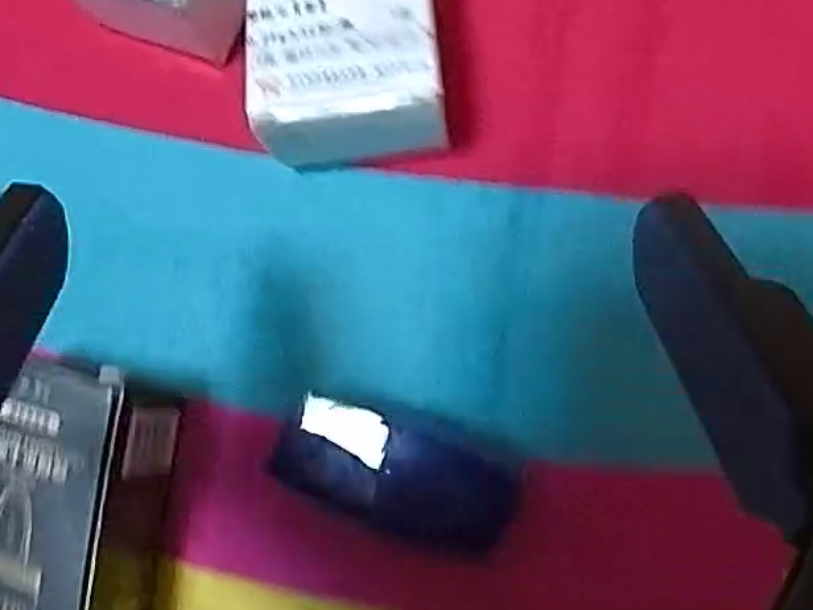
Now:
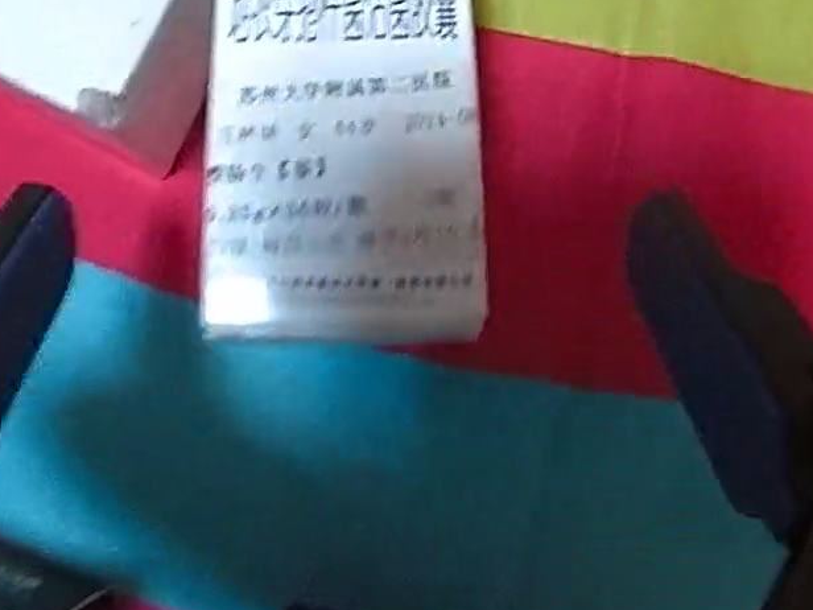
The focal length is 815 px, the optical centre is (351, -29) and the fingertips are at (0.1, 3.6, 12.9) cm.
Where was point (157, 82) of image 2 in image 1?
out of view
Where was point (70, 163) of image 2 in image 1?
[148, 67]
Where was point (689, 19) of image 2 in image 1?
out of view
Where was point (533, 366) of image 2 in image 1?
[502, 174]
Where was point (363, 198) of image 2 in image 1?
[350, 20]
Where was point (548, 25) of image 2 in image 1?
out of view
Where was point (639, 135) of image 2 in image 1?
[573, 4]
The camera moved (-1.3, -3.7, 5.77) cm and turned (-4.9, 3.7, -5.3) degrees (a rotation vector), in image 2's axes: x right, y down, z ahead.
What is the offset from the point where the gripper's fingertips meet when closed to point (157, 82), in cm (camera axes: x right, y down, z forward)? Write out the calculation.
In image 1: out of view, so can't triangulate
Depth ≈ 13.6 cm
Right of the camera = (x − centre x) × depth / focal length = (157 − 351) × 13.6 / 815 = -3.2 cm
Down from the camera = (y − centre y) × depth / focal length = (82 − (-29)) × 13.6 / 815 = 1.9 cm
From the fingertips = (right, down, depth) − fingertips = (-3.2, 1.9, 13.6) − (0.1, 3.6, 12.9) = (-3.3, -1.7, 0.7) cm
Between the fingers? maybe
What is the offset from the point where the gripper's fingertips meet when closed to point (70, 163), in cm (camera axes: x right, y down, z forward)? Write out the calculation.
In image 1: (148, 67)
Lens distortion: significant, but it mostly cancels in the depth
Corrected for the turn = (148, 67) rotated by (4.9, -3.7, 5.3) degrees = (87, -24)
Parallax in y = -24 − 163 = -187 px
Pixels from centre = -24 − (-29) = 5 px
Depth = (focal length × move down − pixels from centre × move ahead) / parallax = (815 × (-3.7) − 5 × 5.77) / (-187) = (-3015.5 − 28.85) / (-187) = -3044.35 / (-187) = 16.3 cm
Right of the camera ≈ -6.0 cm
Down from the camera ≈ 4.1 cm
From the fingertips = (right, down, depth) − fingertips = (-6.0, 4.1, 16.3) − (0.1, 3.6, 12.9) = (-6.1, 0.5, 3.4) cm
Between the fingers? no
